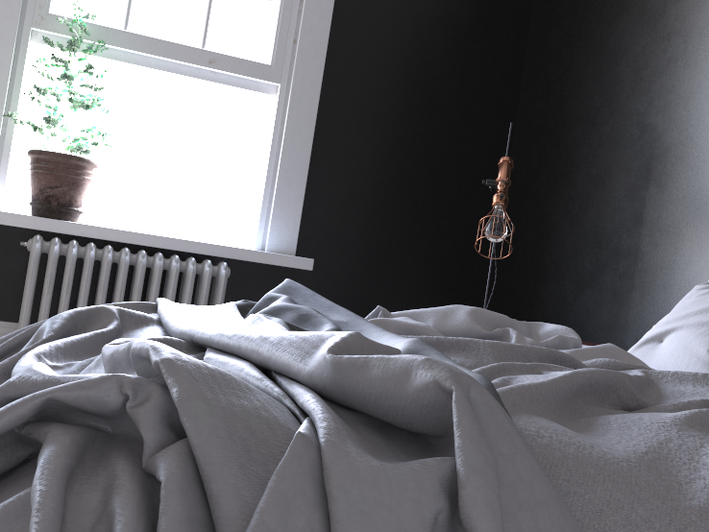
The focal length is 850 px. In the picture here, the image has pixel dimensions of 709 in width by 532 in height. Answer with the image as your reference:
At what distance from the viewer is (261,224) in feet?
16.5

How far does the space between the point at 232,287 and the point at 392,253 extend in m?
1.03

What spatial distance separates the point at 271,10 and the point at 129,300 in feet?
6.13

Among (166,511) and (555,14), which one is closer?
(166,511)

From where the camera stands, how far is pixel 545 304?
4971 millimetres

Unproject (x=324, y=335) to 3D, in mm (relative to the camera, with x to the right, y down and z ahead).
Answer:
(-43, 99, 1222)

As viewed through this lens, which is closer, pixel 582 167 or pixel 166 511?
pixel 166 511

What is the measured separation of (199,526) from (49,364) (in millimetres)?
796

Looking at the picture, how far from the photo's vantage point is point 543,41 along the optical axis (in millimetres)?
5448

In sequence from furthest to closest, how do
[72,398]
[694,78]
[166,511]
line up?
[694,78], [72,398], [166,511]

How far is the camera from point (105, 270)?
449cm

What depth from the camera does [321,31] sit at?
5061mm

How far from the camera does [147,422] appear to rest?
1.02 m

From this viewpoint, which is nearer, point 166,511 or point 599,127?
point 166,511

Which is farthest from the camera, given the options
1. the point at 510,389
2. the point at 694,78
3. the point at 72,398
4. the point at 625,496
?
the point at 694,78

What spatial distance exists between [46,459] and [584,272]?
13.2ft

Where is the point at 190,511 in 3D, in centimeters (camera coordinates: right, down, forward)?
(-17, 26, 91)

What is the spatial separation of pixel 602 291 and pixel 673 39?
4.36ft

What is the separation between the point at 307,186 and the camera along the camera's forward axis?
17.1ft

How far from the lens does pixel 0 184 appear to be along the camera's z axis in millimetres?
4583

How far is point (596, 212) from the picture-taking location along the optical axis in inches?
181

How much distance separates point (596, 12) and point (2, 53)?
3290 mm

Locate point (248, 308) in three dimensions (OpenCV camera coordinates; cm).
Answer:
(-29, 12, 235)
